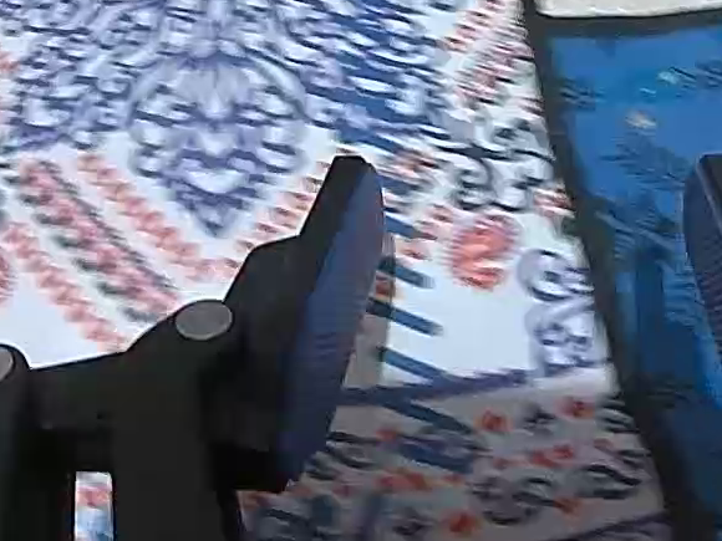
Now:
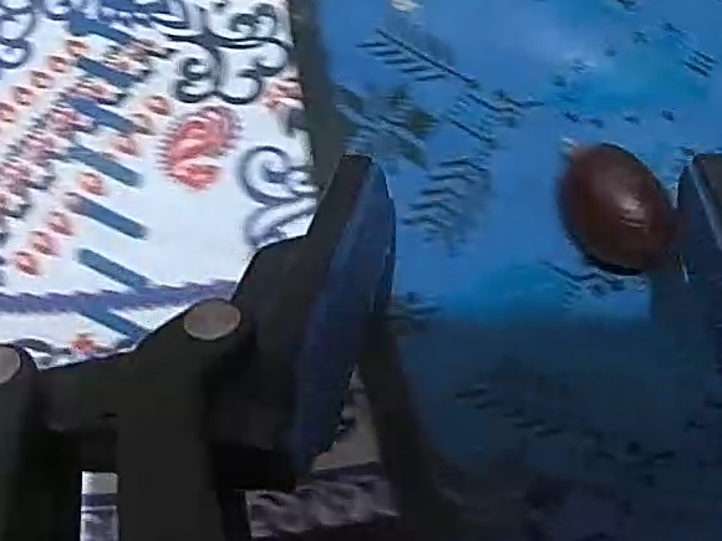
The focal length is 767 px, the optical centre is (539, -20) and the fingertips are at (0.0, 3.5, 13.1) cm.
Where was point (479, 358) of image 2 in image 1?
out of view
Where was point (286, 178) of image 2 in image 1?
[563, 278]
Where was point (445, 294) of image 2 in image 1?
[698, 374]
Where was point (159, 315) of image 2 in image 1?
[460, 403]
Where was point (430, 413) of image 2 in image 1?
[697, 473]
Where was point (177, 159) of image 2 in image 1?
[463, 262]
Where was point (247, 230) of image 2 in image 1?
[529, 324]
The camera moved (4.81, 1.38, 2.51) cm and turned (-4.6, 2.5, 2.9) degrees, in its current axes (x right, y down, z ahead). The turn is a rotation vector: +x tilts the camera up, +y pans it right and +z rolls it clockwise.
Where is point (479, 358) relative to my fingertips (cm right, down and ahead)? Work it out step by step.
In image 1: out of view, so can't triangulate
Estimated depth ≈ 12.0 cm
Right of the camera ≈ -1.0 cm
Down from the camera ≈ 6.5 cm
From the fingertips = (right, down, depth) − fingertips = (-1.0, 6.5, 12.0) − (0.0, 3.5, 13.1) = (-1.0, 3.0, -1.1) cm
Between the fingers? no
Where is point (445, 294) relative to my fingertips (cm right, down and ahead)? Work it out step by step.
In image 1: (698, 374)
Lens distortion: too large to triangulate
Estimated depth ≈ 12.8 cm
Right of the camera ≈ -1.7 cm
Down from the camera ≈ 5.6 cm
From the fingertips = (right, down, depth) − fingertips = (-1.7, 5.6, 12.8) − (0.0, 3.5, 13.1) = (-1.7, 2.1, -0.3) cm
Between the fingers? no
